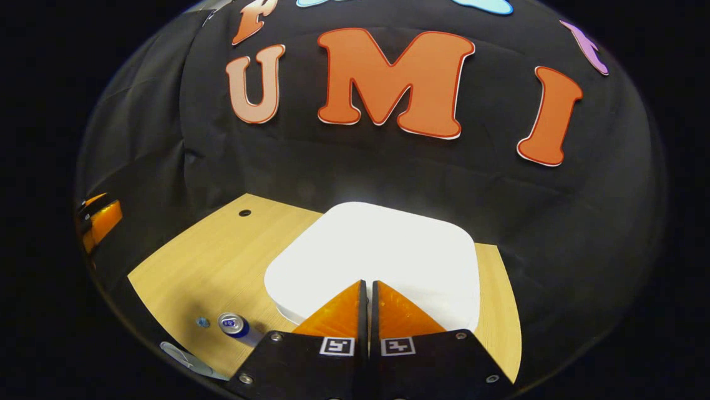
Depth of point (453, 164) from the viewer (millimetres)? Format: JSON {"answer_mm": 469}
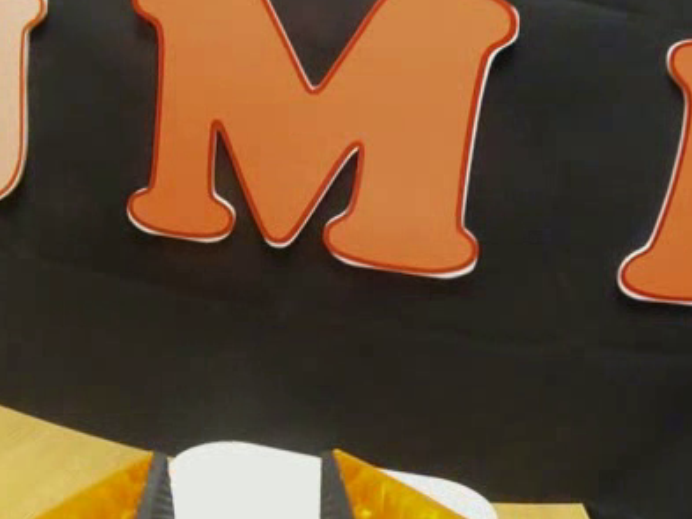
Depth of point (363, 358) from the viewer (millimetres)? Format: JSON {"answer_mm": 619}
